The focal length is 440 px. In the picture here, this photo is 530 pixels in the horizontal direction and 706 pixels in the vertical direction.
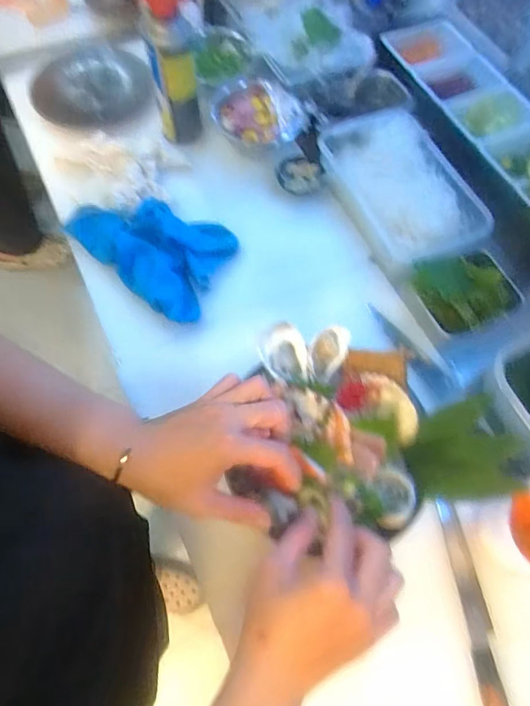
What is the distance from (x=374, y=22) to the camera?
813 millimetres

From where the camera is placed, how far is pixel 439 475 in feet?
1.436

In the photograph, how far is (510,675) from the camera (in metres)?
0.454

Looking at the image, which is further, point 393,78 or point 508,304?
point 393,78

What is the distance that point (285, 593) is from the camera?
33.0 centimetres

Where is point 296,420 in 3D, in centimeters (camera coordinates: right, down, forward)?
(3.1, 6.8, 44.8)

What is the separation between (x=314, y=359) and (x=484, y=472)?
7.84 inches

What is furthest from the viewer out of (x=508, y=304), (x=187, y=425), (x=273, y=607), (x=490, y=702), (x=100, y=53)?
(x=100, y=53)

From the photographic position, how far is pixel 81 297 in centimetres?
174.3

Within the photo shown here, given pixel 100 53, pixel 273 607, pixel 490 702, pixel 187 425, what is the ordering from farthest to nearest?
pixel 100 53, pixel 490 702, pixel 187 425, pixel 273 607

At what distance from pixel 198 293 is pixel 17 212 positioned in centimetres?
121.5

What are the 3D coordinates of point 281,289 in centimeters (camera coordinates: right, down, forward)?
(2.4, -9.1, 64.2)

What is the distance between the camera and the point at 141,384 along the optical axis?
587mm

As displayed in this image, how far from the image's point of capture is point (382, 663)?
50.4 centimetres

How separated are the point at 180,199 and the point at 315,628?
0.562 metres

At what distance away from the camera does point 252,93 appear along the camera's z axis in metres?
0.697

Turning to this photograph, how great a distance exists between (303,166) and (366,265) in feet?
0.632

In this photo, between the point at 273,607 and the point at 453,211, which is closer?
the point at 273,607

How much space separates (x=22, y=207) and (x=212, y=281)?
3.910 feet

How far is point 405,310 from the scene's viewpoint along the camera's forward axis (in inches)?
24.25

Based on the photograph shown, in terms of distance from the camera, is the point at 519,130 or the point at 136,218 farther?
the point at 519,130

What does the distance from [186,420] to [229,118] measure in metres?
0.527

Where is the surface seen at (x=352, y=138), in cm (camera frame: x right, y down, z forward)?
(13.6, -33.4, 69.1)
